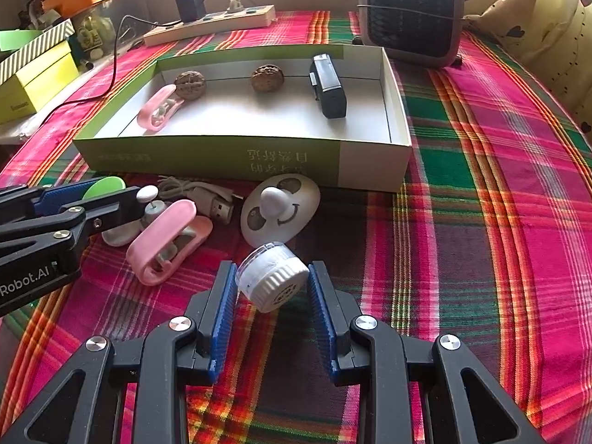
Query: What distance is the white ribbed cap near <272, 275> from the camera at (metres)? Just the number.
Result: 0.104
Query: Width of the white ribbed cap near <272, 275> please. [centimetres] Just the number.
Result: 2.6
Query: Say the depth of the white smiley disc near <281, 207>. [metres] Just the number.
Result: 0.131
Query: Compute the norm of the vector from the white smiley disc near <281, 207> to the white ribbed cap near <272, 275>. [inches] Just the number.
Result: 1.5
